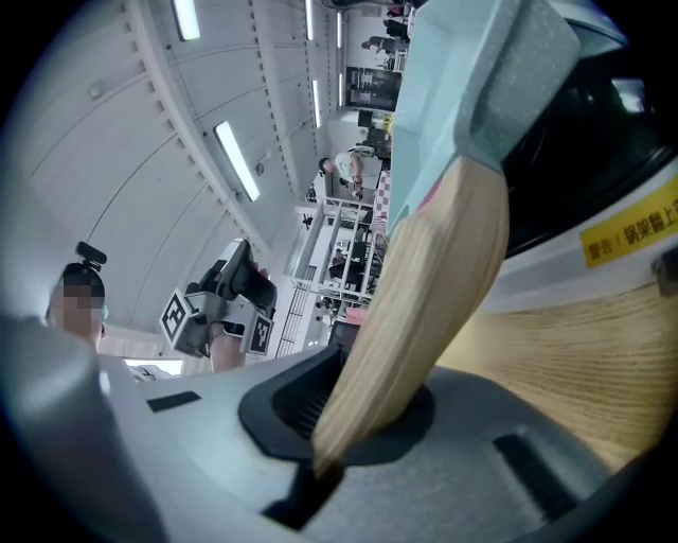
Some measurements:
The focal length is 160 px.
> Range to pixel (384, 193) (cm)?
The camera is 178.5 cm from pixel (384, 193).
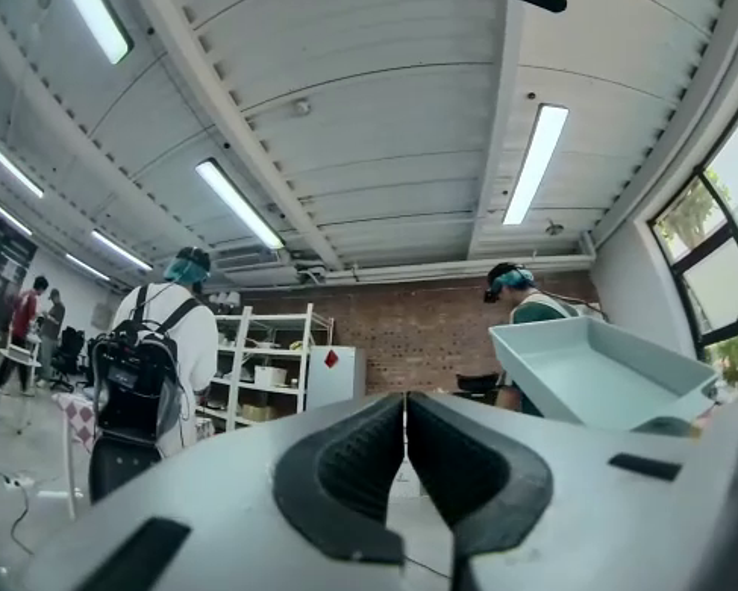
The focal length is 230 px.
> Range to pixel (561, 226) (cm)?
The camera is 178.2 cm from pixel (561, 226).
